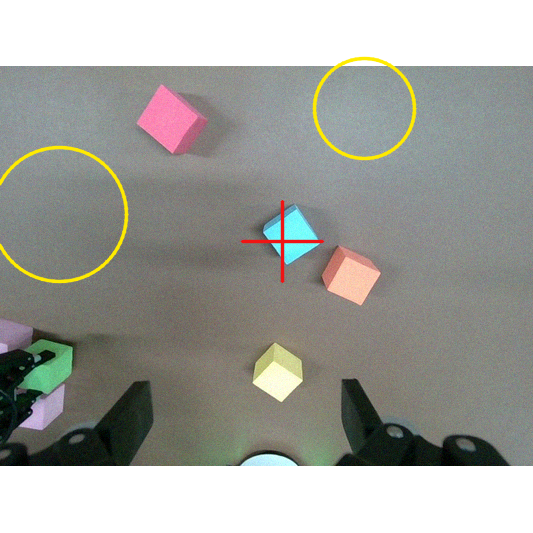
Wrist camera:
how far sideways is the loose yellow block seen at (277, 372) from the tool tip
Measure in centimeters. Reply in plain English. 3.0 cm to the right to line up with the loose yellow block seen at (277, 372).
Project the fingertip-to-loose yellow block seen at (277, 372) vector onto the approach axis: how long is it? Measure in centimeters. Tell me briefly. About 35.9 cm along the axis.
